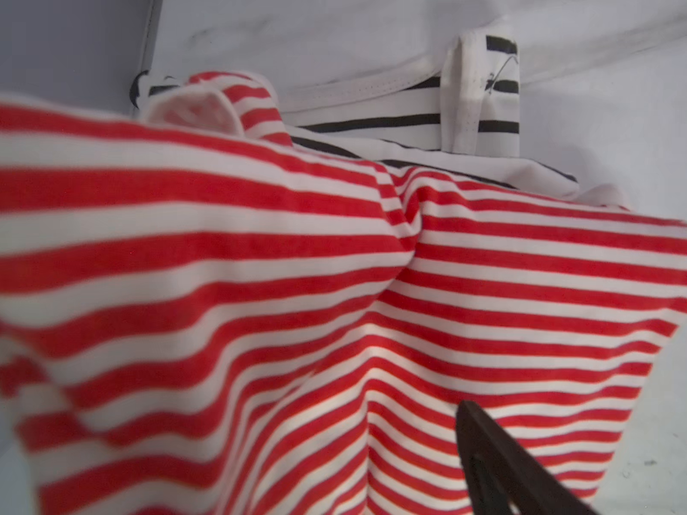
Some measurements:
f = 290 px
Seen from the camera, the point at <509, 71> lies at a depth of 14.1 cm.
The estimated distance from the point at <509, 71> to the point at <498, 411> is 14.3 cm.
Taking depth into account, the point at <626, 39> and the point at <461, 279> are 16.0 cm apart.
